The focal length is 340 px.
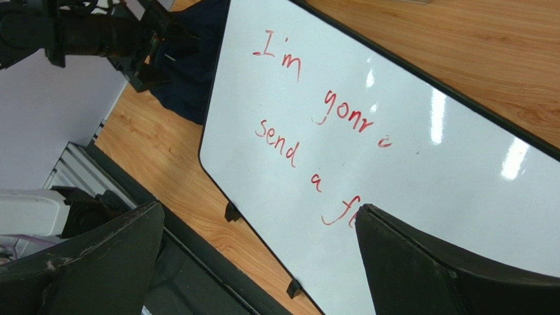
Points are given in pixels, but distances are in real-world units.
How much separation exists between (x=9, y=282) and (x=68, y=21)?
0.465 metres

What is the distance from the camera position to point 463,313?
2.76 inches

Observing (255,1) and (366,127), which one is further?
(255,1)

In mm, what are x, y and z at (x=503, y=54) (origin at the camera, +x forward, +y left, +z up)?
(436, -276, 127)

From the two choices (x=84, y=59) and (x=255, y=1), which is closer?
(x=255, y=1)

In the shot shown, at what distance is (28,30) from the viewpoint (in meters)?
0.377

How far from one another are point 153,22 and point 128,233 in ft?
1.514

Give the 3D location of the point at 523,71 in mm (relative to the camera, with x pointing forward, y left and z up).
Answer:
(422, -290, 102)

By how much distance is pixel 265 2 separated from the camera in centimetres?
36.5

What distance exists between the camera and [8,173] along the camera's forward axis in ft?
2.292

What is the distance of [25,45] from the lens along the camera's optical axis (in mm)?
377

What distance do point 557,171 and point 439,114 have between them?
0.079 metres

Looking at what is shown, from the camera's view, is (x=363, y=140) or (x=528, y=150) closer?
(x=528, y=150)

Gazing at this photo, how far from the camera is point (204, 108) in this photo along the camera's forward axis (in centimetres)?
58.9

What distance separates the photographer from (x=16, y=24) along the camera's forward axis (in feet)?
1.200

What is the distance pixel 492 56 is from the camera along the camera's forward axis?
0.441 m

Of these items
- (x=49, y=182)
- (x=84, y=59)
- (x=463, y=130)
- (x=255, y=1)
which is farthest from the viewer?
(x=49, y=182)

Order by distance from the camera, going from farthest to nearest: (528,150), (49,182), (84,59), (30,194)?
(49,182), (84,59), (30,194), (528,150)

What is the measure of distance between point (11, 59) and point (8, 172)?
1.510 ft

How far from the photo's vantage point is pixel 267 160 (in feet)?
1.383

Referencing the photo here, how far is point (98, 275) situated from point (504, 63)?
49.6 centimetres

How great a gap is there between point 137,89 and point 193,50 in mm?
114

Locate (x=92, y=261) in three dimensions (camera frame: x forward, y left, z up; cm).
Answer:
(8.4, 5.0, -2.8)
